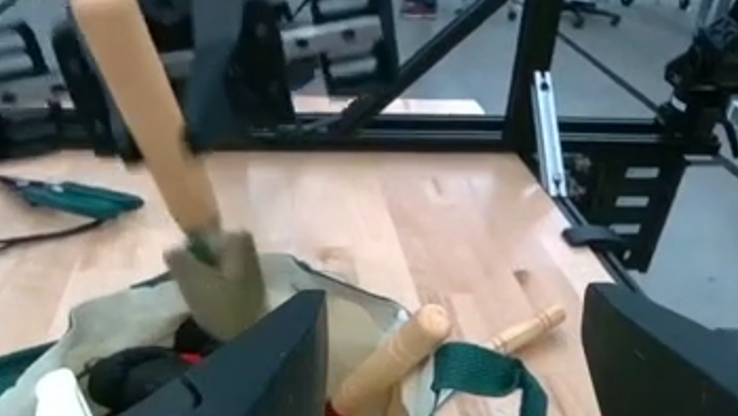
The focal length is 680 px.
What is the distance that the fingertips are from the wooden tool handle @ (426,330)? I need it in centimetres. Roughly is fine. 18 centimetres
